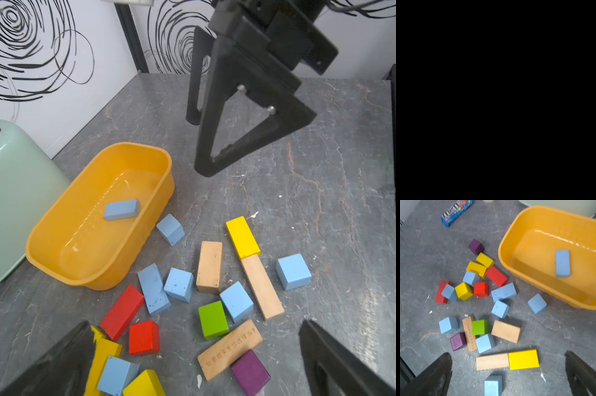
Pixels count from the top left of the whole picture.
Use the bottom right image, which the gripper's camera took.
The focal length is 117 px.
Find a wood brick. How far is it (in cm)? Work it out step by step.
Position in the image: (492, 361)
Endpoints: (476, 363), (508, 359)
Span in the image = sqrt((508 - 476)^2 + (363 - 359)^2) = 32 px
Actual span ≈ 7.4 cm
Distance = focal length * actual span / span in the image = 117 * 7.4 / 32 = 27.1 cm
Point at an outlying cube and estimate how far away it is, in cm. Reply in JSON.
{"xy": [493, 384], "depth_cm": 23.0}
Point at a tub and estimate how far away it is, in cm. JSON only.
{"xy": [534, 240], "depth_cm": 32.0}
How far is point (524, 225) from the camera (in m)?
0.30
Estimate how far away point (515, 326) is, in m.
0.25
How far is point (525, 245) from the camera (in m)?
0.32
